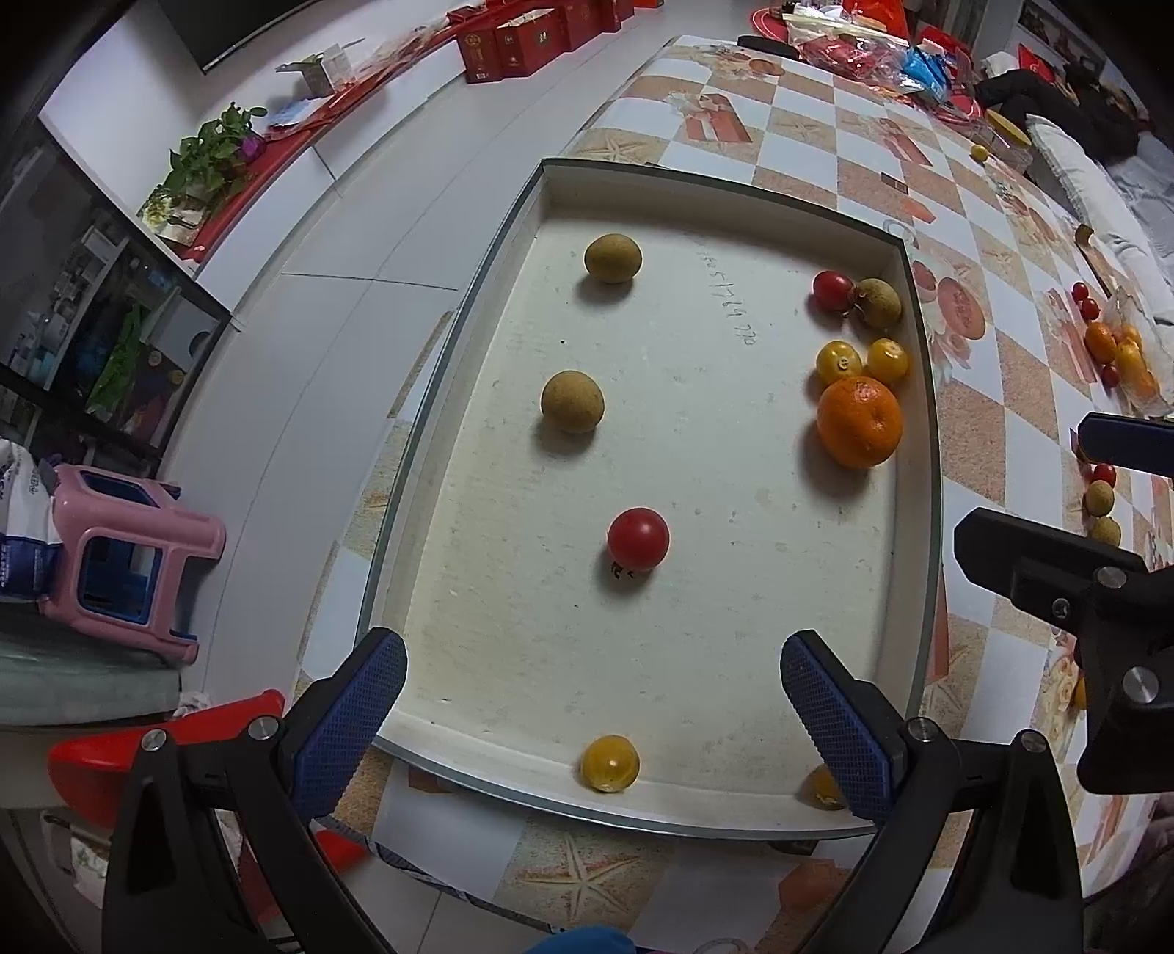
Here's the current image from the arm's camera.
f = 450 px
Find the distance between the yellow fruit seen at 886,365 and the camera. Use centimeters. About 17.6 cm.
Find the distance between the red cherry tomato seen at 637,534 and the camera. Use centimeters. About 15.7 cm.
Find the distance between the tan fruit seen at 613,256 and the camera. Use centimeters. About 18.9 cm.
